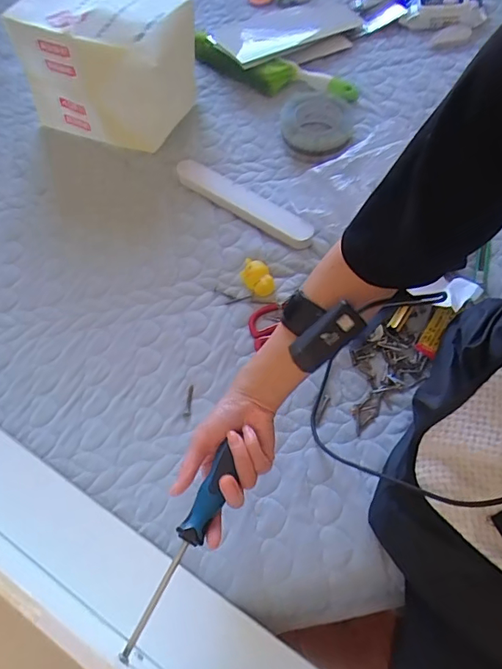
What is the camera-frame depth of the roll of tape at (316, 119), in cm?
82.7
